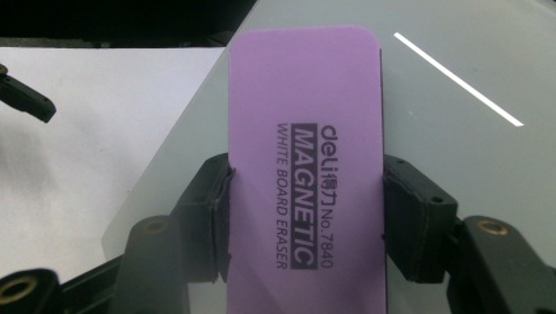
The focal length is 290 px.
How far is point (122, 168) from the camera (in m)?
0.306
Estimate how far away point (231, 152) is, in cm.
9.2
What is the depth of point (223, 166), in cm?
9.1
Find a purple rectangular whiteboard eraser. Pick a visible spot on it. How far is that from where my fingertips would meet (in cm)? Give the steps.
Where the fingertips would meet: at (300, 173), depth ≈ 11.2 cm
Purple rectangular whiteboard eraser: at (307, 267), depth ≈ 8.7 cm
Forward = object depth - fingertip depth = 8.7 - 11.2 = -2.5 cm
Right of the fingertips ≈ 0.0 cm
Down from the fingertips ≈ 2.8 cm
Total distance = sqrt(forward^2 + right^2 + down^2) = sqrt((-2.5)^2 + 0.0^2 + 2.8^2) = 3.8 cm
